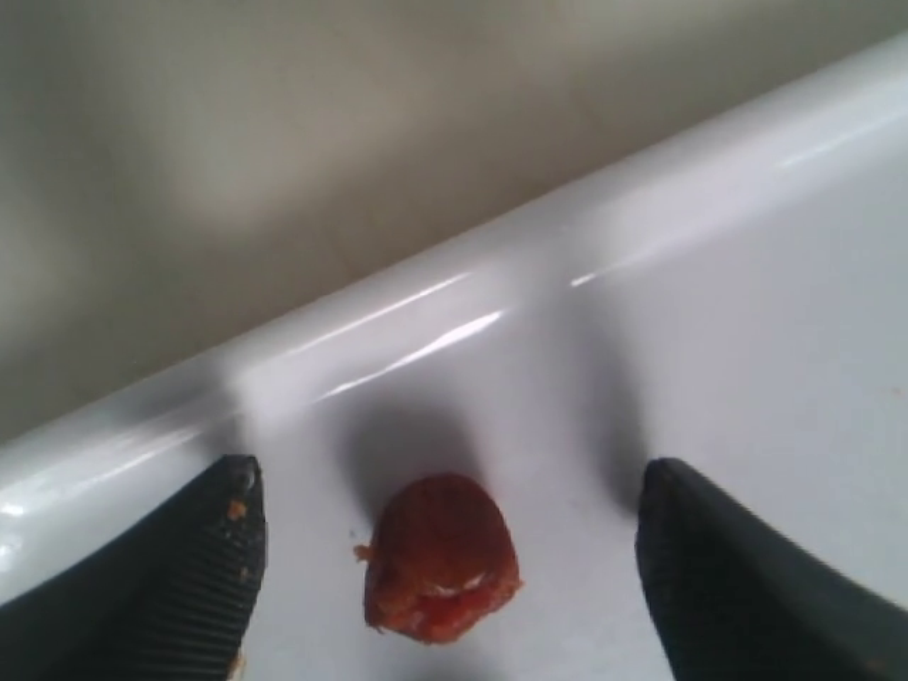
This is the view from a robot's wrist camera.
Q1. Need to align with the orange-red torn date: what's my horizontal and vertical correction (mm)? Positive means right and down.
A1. (-1, 5)

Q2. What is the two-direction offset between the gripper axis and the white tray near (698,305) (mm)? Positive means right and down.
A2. (46, -28)

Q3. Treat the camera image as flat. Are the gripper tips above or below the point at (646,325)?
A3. below

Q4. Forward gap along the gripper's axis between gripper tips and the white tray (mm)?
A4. 18

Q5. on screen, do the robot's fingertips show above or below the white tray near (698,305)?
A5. below

